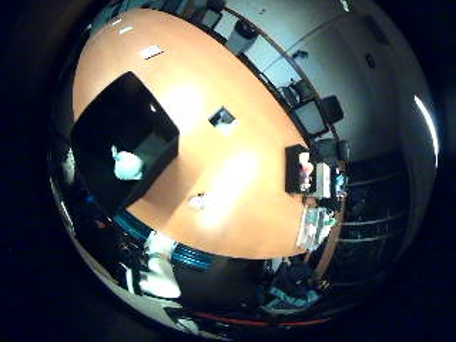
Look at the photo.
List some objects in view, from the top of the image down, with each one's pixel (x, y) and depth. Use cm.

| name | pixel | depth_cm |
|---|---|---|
| black office chair | [294, 94] | 217.0 |
| black office chair | [332, 111] | 81.2 |
| black monitor | [309, 116] | 121.9 |
| small dark square object | [223, 116] | 65.5 |
| small white object | [197, 201] | 41.7 |

